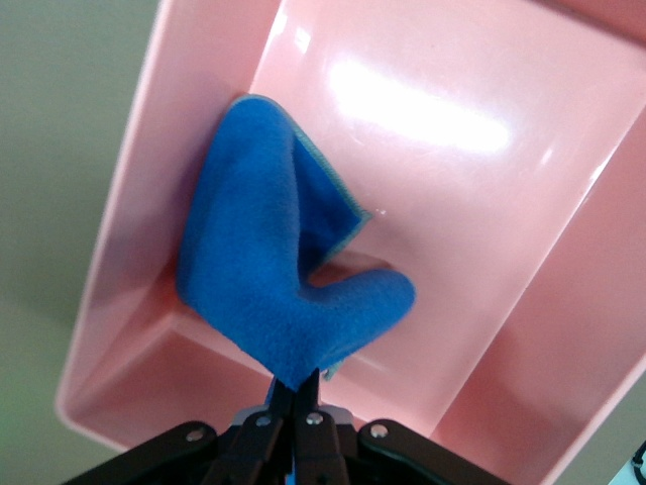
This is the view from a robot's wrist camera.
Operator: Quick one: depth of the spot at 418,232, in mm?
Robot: ~262 millimeters
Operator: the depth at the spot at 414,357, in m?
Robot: ~0.285 meters
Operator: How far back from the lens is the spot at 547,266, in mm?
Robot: ~250 millimeters
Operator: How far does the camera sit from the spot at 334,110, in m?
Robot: ~0.248 meters
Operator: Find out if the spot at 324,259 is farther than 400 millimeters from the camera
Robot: No
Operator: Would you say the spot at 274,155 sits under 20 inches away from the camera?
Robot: Yes
